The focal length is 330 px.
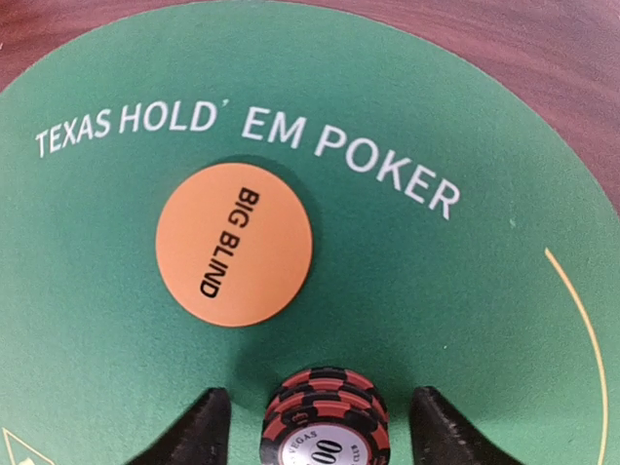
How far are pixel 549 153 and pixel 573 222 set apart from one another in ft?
0.09

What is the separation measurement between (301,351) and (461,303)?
0.173 feet

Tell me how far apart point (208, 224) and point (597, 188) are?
5.63 inches

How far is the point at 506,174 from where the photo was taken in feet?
0.31

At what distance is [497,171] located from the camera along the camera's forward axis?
0.10 metres

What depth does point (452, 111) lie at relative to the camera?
0.10 m

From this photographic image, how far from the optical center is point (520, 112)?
0.314 ft

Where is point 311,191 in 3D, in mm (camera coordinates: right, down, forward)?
(0, -12, 99)

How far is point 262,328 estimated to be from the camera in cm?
9.9

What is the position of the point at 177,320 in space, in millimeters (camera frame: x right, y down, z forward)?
(-43, 29, 100)

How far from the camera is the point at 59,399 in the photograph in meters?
0.10

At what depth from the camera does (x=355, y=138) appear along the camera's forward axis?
0.322 ft

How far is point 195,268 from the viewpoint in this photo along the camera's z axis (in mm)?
98

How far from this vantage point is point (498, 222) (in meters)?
0.10

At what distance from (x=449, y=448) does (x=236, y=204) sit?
9.0cm

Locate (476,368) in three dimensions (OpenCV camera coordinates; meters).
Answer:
(0.056, 0.046, 0.095)

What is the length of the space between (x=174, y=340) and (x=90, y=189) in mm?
63

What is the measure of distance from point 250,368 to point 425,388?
55 mm
